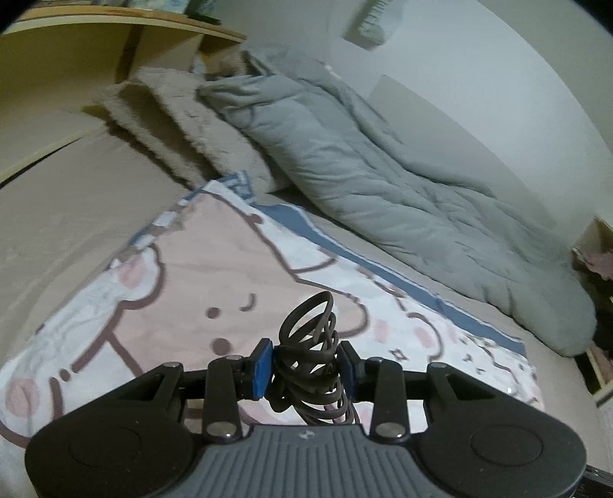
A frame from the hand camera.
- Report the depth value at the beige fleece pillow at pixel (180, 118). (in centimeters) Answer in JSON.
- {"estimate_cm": 45.7}
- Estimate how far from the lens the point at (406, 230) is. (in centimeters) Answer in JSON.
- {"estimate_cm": 69.1}
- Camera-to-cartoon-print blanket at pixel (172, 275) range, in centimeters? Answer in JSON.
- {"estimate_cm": 34.7}
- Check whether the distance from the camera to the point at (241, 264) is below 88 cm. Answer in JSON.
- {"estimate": true}
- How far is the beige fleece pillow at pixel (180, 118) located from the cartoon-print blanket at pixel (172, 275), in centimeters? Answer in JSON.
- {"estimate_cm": 33.6}
